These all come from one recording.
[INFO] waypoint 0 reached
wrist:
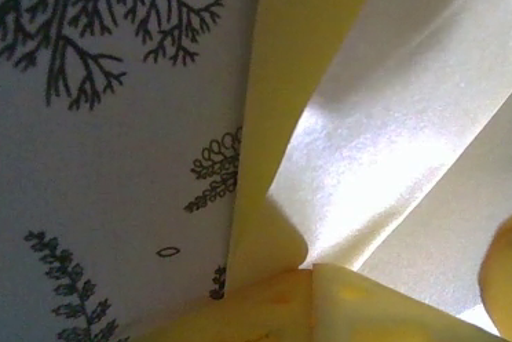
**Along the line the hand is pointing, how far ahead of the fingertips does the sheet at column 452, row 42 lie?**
0.8 inches

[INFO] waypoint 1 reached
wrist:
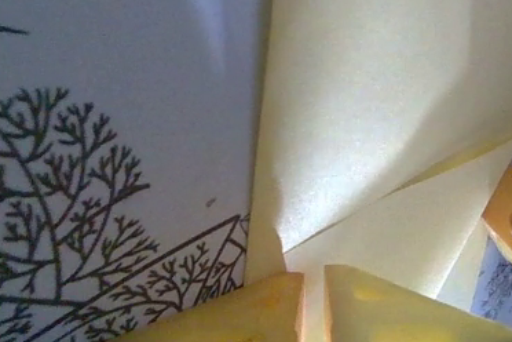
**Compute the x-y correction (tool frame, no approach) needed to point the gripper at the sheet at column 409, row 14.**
right 0.7 inches, up 1.7 inches

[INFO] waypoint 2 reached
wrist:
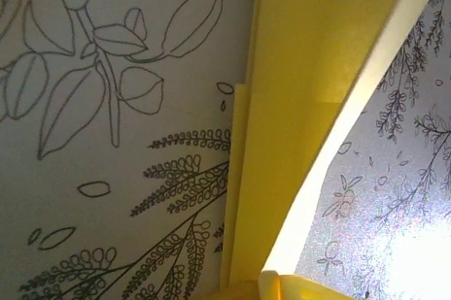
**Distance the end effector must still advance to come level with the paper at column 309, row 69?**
0.7 inches

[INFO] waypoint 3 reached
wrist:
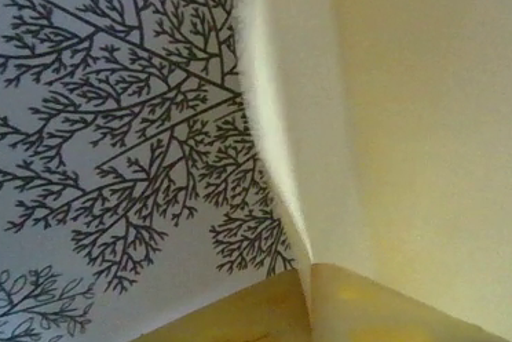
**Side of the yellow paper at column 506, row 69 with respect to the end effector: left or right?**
right

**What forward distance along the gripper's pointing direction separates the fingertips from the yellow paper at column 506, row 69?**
2.2 inches

